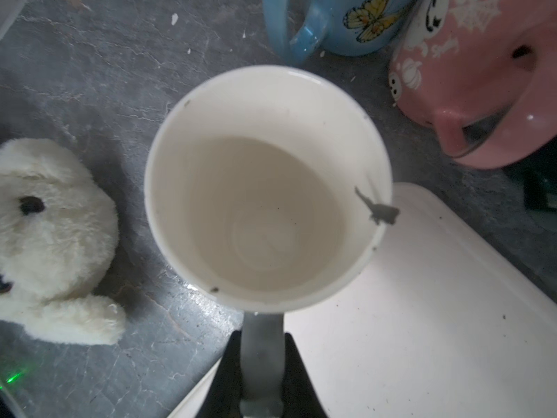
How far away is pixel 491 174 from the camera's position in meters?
0.194

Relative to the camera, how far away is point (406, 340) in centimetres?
19.4

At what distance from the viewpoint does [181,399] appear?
209 mm

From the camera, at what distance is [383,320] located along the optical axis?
0.640ft

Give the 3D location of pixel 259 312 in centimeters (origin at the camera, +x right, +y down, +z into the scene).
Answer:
(-0.6, 2.7, 6.5)

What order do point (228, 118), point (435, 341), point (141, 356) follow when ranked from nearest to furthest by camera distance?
point (228, 118) → point (435, 341) → point (141, 356)

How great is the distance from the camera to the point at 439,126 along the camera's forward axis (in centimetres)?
15.8

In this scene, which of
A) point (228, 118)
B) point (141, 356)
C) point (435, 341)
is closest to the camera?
point (228, 118)

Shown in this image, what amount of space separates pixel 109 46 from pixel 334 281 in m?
0.294

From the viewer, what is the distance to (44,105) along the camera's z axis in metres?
0.226

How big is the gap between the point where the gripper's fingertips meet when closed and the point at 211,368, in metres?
0.149

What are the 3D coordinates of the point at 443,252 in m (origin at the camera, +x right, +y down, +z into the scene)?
(0.128, 0.032, 0.192)

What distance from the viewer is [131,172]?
0.217 meters

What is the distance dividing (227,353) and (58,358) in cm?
26.9

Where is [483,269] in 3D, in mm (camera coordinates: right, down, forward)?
(156, 43, 190)

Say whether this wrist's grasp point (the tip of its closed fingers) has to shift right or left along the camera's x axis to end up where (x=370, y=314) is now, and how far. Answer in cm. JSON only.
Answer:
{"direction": "right", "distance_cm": 8.1}

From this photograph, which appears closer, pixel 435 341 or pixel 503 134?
pixel 503 134

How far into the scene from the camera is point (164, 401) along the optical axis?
0.211 m

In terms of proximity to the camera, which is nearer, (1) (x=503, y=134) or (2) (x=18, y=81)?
(1) (x=503, y=134)

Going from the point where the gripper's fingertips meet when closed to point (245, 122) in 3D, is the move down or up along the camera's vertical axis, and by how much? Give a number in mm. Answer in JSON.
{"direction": "up", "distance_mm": 85}

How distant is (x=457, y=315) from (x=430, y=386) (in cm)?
5.6

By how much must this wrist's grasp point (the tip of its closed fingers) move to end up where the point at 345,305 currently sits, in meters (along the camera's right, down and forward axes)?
(0.062, 0.024, 0.103)

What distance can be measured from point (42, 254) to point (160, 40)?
19.9 cm

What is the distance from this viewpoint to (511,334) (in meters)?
0.188

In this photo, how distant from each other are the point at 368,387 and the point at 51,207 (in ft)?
0.904

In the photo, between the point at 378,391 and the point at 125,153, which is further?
the point at 125,153

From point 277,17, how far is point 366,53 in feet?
0.316
